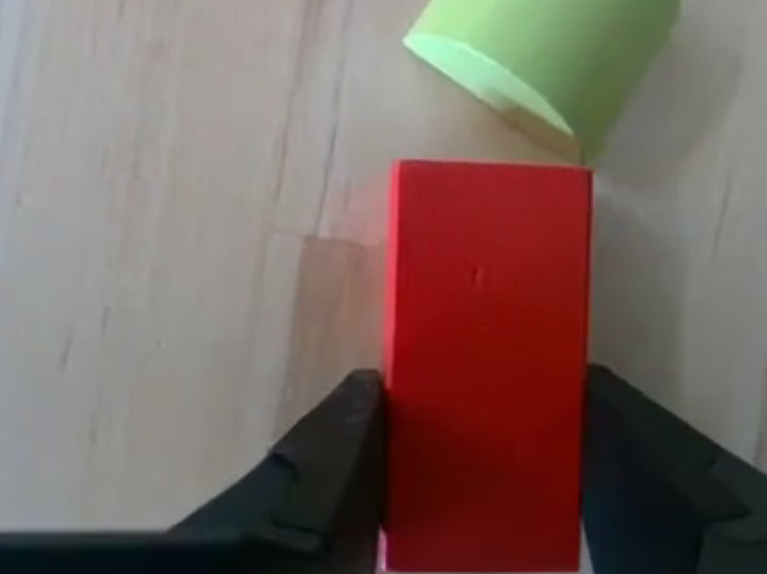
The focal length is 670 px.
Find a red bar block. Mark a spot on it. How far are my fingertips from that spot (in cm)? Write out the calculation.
Where the fingertips would meet: at (479, 405), depth ≈ 11.0 cm
Red bar block: at (486, 357), depth ≈ 9.2 cm
Ahead = object depth − fingertip depth = 9.2 − 11.0 = -1.8 cm
Right of the fingertips ≈ -0.1 cm
Down from the fingertips ≈ -1.0 cm
Straight-line distance = √(ahead² + right² + down²) = √((-1.8)² + (-0.1)² + (-1.0)²) = 2.1 cm
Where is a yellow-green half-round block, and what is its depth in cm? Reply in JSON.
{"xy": [546, 23], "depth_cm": 9.6}
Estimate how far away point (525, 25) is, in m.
0.096
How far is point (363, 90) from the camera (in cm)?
10.8
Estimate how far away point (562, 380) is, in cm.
9.2
